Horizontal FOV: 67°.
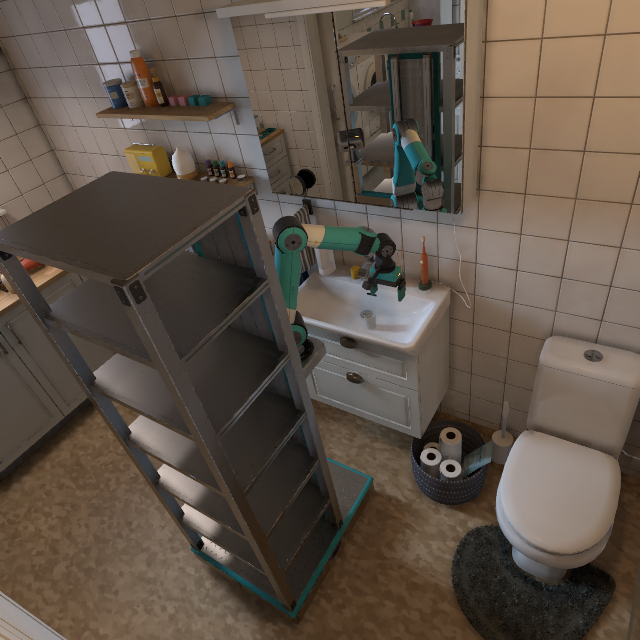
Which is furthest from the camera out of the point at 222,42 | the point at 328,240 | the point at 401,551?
the point at 401,551

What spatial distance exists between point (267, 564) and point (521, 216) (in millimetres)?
1421

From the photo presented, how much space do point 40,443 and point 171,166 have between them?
1807mm

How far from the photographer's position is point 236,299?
3.875 ft

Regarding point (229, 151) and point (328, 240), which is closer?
point (328, 240)

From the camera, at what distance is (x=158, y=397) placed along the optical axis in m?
1.34

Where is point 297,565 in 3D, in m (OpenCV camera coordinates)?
(-0.090, 0.987, 1.953)

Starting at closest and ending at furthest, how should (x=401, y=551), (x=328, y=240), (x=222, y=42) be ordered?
(x=328, y=240) < (x=222, y=42) < (x=401, y=551)

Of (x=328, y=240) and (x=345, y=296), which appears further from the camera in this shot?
(x=345, y=296)

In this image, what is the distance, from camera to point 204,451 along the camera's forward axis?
1.20 meters

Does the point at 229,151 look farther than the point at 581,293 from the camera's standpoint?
Yes

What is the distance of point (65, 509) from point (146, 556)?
59.3cm

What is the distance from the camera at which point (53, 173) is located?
2981mm

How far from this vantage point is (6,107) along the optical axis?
2.69 metres

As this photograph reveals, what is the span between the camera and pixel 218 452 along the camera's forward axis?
121.9cm

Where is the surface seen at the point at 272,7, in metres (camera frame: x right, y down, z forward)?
(-0.140, -0.920, 1.430)

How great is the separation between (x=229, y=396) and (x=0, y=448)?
203.5cm

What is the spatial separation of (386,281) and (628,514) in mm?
1483

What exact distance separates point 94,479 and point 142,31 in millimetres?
2203

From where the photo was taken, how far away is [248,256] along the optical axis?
4.126ft

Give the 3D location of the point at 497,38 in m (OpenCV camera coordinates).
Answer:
(0.495, -0.784, 1.353)

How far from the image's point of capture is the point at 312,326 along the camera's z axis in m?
2.02

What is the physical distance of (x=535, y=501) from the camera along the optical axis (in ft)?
5.47
